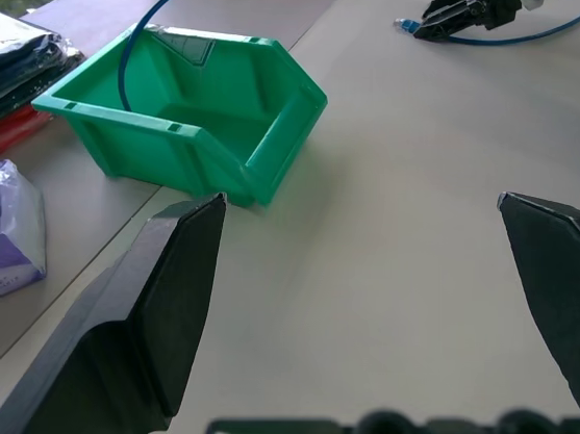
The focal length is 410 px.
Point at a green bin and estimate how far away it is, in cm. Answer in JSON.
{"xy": [223, 116], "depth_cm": 36.7}
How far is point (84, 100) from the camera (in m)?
0.311
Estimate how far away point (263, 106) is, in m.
0.343
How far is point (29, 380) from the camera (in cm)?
5.3
